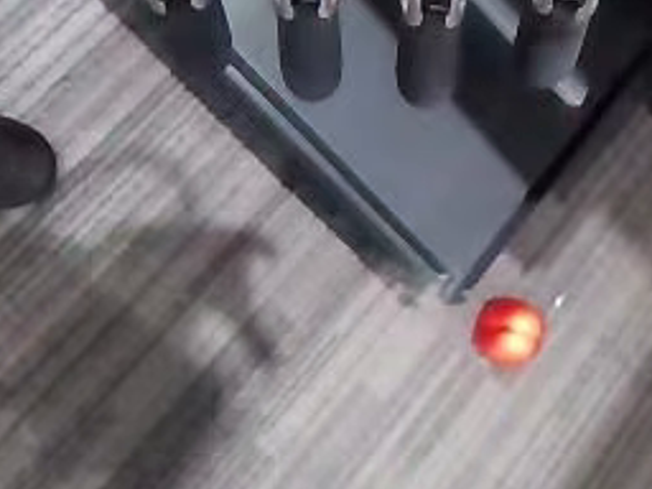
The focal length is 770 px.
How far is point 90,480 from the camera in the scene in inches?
24.58

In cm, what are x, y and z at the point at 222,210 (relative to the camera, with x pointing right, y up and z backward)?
(-8.4, 2.8, -66.2)

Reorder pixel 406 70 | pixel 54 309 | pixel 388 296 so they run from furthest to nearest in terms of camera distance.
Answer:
pixel 388 296 > pixel 54 309 > pixel 406 70

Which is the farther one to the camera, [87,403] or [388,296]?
[388,296]

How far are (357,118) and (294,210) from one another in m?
0.167

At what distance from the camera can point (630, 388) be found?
76.1cm

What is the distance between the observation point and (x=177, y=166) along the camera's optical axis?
65.4cm

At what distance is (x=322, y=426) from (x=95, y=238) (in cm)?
24.5

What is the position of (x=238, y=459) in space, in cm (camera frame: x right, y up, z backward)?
(-7.2, -18.1, -65.4)

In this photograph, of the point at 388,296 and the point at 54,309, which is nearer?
the point at 54,309

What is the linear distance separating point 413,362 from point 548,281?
6.35 inches

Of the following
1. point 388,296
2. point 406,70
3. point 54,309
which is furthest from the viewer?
point 388,296

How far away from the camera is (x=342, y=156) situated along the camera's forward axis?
20.74 inches

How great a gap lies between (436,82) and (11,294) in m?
0.509

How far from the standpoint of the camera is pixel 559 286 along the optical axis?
744 mm

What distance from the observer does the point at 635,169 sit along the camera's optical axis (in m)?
0.774

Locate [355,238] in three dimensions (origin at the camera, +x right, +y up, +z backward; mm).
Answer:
(28, 5, -692)

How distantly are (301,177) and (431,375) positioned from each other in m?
0.216

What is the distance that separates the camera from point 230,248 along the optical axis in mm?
663

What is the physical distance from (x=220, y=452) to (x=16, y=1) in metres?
0.388

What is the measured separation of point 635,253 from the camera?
0.770 meters

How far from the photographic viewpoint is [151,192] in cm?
64.8
